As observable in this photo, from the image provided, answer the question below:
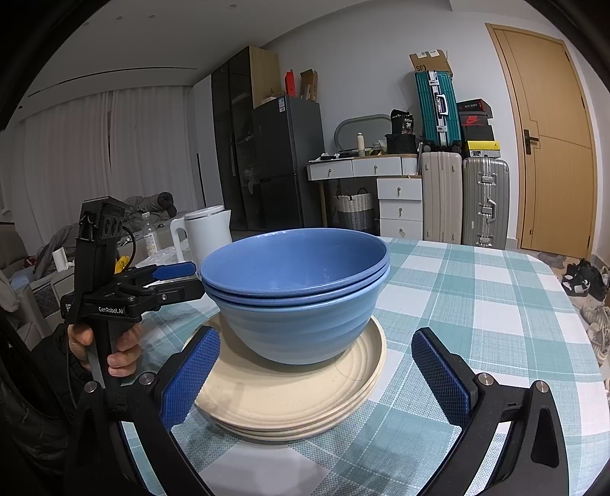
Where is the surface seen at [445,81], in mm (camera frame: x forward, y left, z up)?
(1234, -1036, 1440)

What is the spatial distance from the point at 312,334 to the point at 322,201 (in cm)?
231.7

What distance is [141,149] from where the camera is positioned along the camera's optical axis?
230.9 centimetres

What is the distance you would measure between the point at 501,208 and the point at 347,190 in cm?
149.5

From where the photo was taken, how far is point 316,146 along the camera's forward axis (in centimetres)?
239.8

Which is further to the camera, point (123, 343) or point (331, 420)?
point (123, 343)

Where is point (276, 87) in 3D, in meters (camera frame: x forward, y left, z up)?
(2.349, 0.502, 2.227)

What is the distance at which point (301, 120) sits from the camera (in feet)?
7.049

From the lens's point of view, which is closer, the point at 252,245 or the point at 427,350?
the point at 427,350

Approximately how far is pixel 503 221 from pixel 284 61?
10.456 ft

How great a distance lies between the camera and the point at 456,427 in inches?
5.53

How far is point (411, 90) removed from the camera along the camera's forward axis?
1731mm

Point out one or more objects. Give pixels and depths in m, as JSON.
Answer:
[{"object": "dark fridge", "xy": [289, 157], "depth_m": 2.178}]

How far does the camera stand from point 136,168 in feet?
7.621

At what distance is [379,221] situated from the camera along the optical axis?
2.163 meters

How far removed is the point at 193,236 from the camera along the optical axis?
2.292 ft

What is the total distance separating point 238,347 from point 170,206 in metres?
1.948

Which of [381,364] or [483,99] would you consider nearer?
[381,364]
